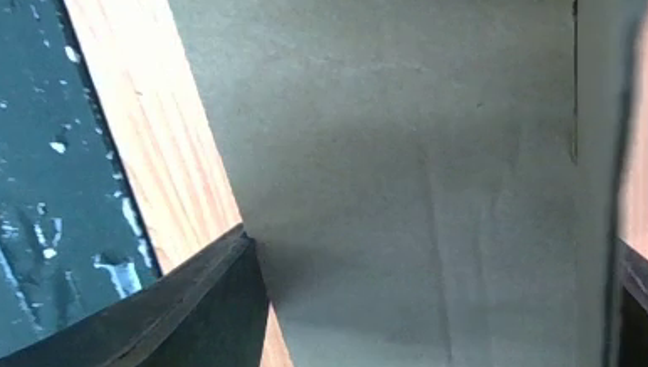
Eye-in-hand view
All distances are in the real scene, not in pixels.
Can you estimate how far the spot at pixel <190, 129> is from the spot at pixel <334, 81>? Around 23.0 centimeters
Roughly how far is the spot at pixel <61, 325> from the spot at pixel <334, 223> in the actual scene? Around 28.9 centimeters
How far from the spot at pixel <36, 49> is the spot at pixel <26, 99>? Around 2.3 centimeters
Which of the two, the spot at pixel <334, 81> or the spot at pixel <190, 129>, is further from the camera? The spot at pixel <190, 129>
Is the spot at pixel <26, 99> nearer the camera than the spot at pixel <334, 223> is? No
